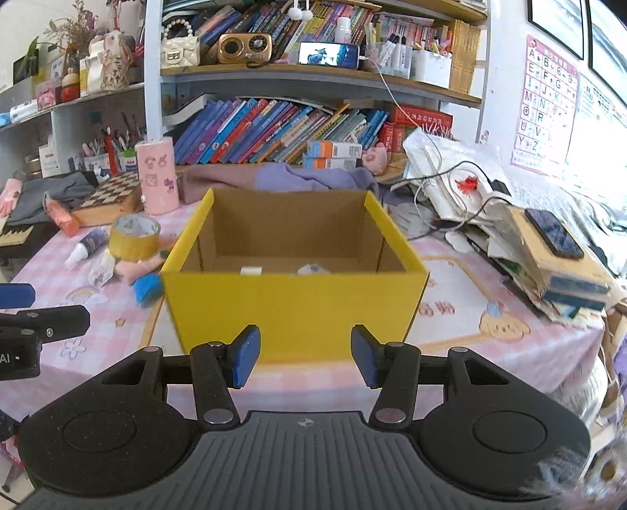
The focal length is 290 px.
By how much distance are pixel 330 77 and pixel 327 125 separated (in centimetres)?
13.8

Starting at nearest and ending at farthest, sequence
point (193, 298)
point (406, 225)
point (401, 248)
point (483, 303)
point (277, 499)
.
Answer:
point (277, 499)
point (193, 298)
point (401, 248)
point (483, 303)
point (406, 225)

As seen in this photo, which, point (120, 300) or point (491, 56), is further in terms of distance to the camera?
point (491, 56)

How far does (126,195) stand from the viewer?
1.820 ft

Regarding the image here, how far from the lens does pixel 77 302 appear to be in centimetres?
33.4

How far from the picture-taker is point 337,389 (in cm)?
27.8

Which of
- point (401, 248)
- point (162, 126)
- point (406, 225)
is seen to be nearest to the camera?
point (401, 248)

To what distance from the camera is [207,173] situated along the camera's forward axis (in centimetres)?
67.2

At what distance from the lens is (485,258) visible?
19.95 inches

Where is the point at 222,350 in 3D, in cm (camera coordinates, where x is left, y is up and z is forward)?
(2.8, -3.0, 9.4)

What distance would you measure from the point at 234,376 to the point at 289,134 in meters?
0.78

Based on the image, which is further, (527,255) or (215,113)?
(215,113)

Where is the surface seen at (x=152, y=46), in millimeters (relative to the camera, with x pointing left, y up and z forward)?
(376, 532, 506)

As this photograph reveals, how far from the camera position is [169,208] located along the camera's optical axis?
591 mm

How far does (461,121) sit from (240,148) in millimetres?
721

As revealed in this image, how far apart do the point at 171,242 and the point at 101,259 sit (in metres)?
0.13

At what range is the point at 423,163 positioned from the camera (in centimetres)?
61.2

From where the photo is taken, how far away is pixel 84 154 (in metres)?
0.78

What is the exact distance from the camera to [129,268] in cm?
38.3

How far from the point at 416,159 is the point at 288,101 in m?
0.38

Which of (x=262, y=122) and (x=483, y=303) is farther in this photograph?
(x=262, y=122)

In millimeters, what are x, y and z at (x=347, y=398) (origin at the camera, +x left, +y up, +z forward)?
(-46, -145, 284)

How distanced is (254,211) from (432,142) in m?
0.51
